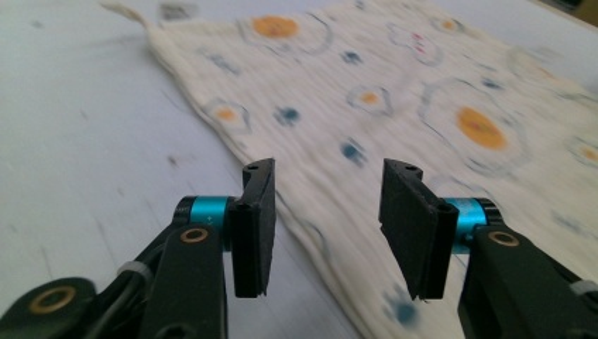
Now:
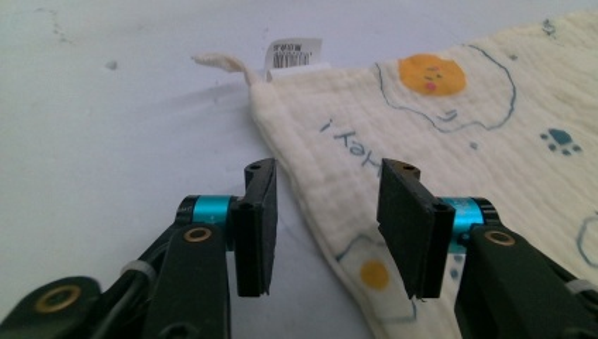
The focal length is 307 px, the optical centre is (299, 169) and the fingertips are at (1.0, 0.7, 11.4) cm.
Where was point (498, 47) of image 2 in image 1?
[325, 14]
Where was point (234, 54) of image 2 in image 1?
[132, 7]
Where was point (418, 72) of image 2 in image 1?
[267, 25]
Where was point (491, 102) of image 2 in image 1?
[316, 42]
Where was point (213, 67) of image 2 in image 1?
[117, 13]
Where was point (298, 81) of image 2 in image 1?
[182, 28]
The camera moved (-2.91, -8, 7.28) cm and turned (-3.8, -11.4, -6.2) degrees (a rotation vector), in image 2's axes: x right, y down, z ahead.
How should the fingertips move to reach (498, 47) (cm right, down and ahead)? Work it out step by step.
In image 1: (325, 14)
Lens distortion: small
With the camera's turn undone = (325, 14) rotated by (3.8, 11.4, 6.2) degrees = (410, -13)
Disparity in x = 410 − 498 = -88 px
Pixels from centre = 410 − 299 = 111 px
Depth = (focal length × move right − pixels from centre × move ahead) / disparity = (307 × (-2.91) − 111 × 7.28) / (-88) = (-893.37 − 808.08) / (-88) = -1701.45 / (-88) = 19.3 cm
Right of the camera ≈ 12.7 cm
Down from the camera ≈ -7.8 cm
From the fingertips = (right, down, depth) − fingertips = (12.7, -7.8, 19.3) − (1.0, 0.7, 11.4) = (11.7, -8.5, 7.9) cm
Would the fingertips close on that exact spot? no
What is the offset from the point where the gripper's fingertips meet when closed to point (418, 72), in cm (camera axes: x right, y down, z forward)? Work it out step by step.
In image 1: (267, 25)
Lens distortion: small
With the camera's turn undone = (267, 25) rotated by (3.8, 11.4, 6.2) degrees = (346, -1)
Disparity in y = -1 − 72 = -73 px
Pixels from centre = -1 − 169 = -170 px
Depth = (focal length × move down − pixels from centre × move ahead) / disparity = (307 × (-8) − (-170) × 7.28) / (-73) = (-2456 − (-1237.6)) / (-73) = -1218.4 / (-73) = 16.7 cm
Right of the camera = (x − centre x) × depth / focal length = (418 − 299) × 16.7 / 307 = 6.5 cm
Down from the camera = (y − centre y) × depth / focal length = (72 − 169) × 16.7 / 307 = -5.3 cm
From the fingertips = (right, down, depth) − fingertips = (6.5, -5.3, 16.7) − (1.0, 0.7, 11.4) = (5.5, -6.0, 5.3) cm
Would the fingertips close on that exact spot? no
